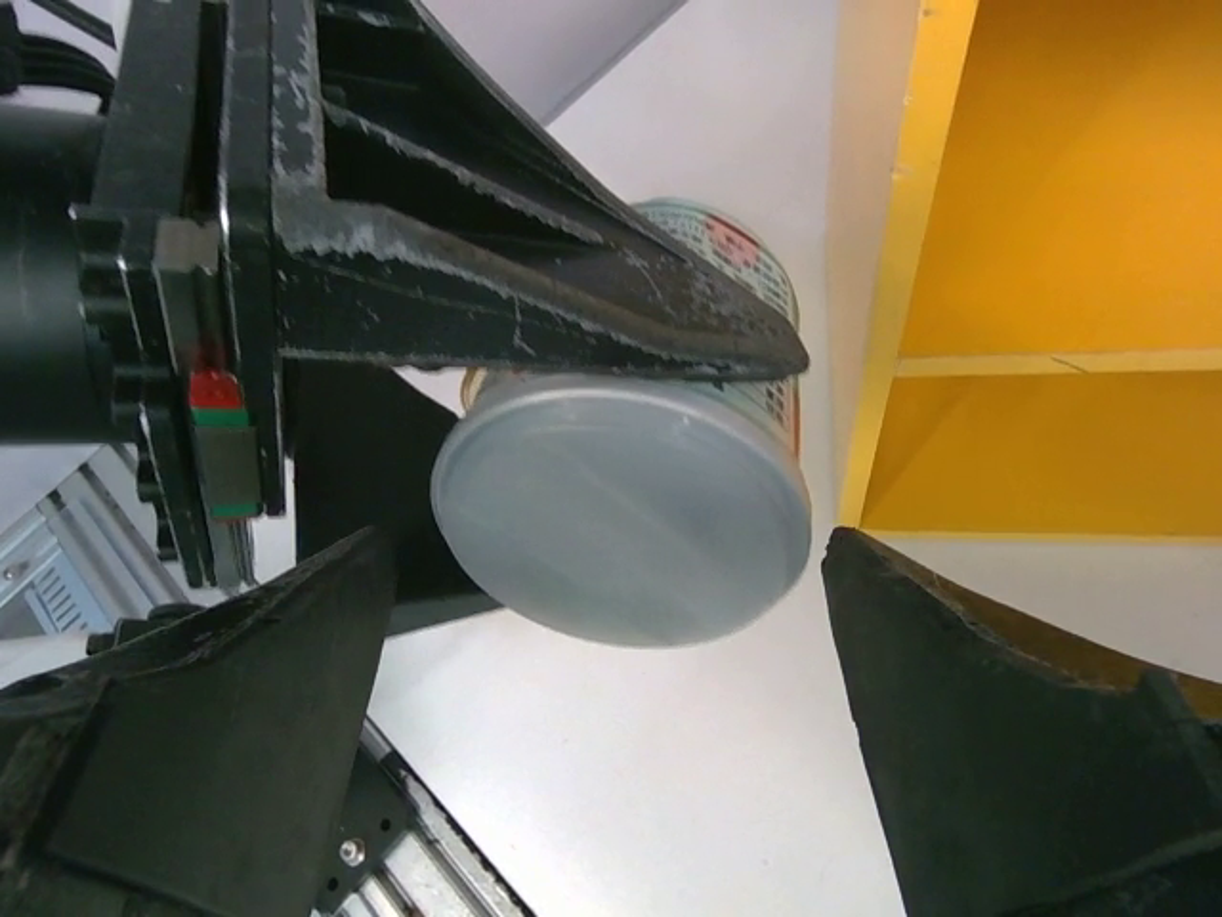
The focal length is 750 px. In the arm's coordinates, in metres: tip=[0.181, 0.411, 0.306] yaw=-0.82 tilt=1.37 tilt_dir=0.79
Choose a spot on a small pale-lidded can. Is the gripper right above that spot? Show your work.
Small pale-lidded can: at (631, 511)
Going straight down, the gripper lands at: (607, 542)
Error right in the picture ≈ 0.009 m
Error up in the picture ≈ -0.004 m
Picture right, in the arm's axes = (cos(yaw), sin(yaw)) = (cos(-0.82), sin(-0.82)) = (0.682, -0.731)
Picture up, in the arm's axes = (-sin(yaw), cos(yaw)) = (0.731, 0.682)
Move = error right × picture right + error up × picture up = 0.009 × (0.682, -0.731) + (-0.004) × (0.731, 0.682) = (0.003, -0.009) m
Goal = tip + move = (0.181, 0.411) + (0.003, -0.009) = (0.184, 0.402) m
Length of the move = √(0.003² + (-0.009)²) = 0.009 m
Lined up (within 0.02 m)? 0.009 < 0.02, so yes
